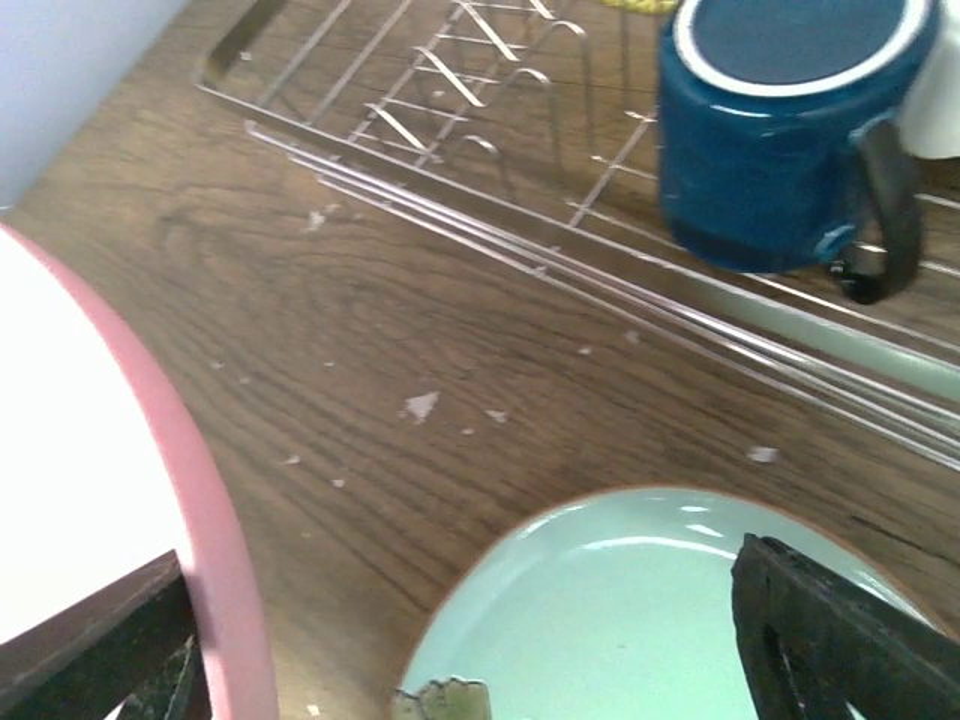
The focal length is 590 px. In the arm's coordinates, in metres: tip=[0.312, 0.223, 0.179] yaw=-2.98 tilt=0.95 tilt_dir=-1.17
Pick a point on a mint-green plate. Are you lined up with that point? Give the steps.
Mint-green plate: at (591, 615)
Where the gripper would land if lowered vertically: (606, 620)
Error right in the picture ≈ -0.005 m
Error up in the picture ≈ 0.002 m
Picture right, in the arm's axes = (cos(yaw), sin(yaw)) = (cos(-2.98), sin(-2.98)) = (-0.987, -0.161)
Picture up, in the arm's axes = (-sin(yaw), cos(yaw)) = (0.161, -0.987)
Move = error right × picture right + error up × picture up = -0.005 × (-0.987, -0.161) + 0.002 × (0.161, -0.987) = (0.005, -0.001) m
Goal = tip + move = (0.312, 0.223) + (0.005, -0.001) = (0.317, 0.222) m
Distance to move = √(0.005² + (-0.001)²) = 0.005 m
Lined up (within 0.02 m)? 0.005 < 0.02, so yes
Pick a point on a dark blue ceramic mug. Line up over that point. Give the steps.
Dark blue ceramic mug: at (785, 90)
Where the gripper would land if lowered vertically: (606, 620)
Error right in the picture ≈ 0.079 m
Error up in the picture ≈ 0.138 m
Picture right, in the arm's axes = (cos(yaw), sin(yaw)) = (cos(-2.98), sin(-2.98)) = (-0.987, -0.161)
Picture up, in the arm's axes = (-sin(yaw), cos(yaw)) = (0.161, -0.987)
Move = error right × picture right + error up × picture up = 0.079 × (-0.987, -0.161) + 0.138 × (0.161, -0.987) = (-0.056, -0.149) m
Goal = tip + move = (0.312, 0.223) + (-0.056, -0.149) = (0.256, 0.074) m
Distance to move = √((-0.056)² + (-0.149)²) = 0.159 m
Lined up already (within 0.02 m)? 0.159 ≥ 0.02, so no
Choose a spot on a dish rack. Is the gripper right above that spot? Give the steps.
Dish rack: at (495, 123)
Where the gripper would land if lowered vertically: (606, 620)
Error right in the picture ≈ -0.045 m
Error up in the picture ≈ 0.289 m
Picture right, in the arm's axes = (cos(yaw), sin(yaw)) = (cos(-2.98), sin(-2.98)) = (-0.987, -0.161)
Picture up, in the arm's axes = (-sin(yaw), cos(yaw)) = (0.161, -0.987)
Move = error right × picture right + error up × picture up = -0.045 × (-0.987, -0.161) + 0.289 × (0.161, -0.987) = (0.091, -0.278) m
Goal = tip + move = (0.312, 0.223) + (0.091, -0.278) = (0.403, -0.055) m
Distance to move = √(0.091² + (-0.278)²) = 0.293 m
Lined up (within 0.02 m)? 0.293 ≥ 0.02, so no
